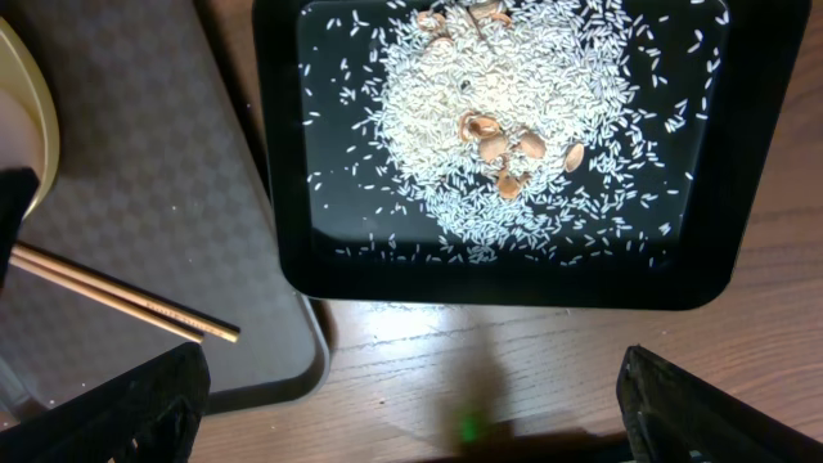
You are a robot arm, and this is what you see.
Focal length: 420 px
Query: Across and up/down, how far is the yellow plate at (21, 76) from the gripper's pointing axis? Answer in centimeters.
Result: left: 25.1 cm, up: 5.0 cm
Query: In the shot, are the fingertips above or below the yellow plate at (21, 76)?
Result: below
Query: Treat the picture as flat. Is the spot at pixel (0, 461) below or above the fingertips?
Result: below
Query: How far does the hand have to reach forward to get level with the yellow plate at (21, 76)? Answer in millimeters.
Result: 211 mm
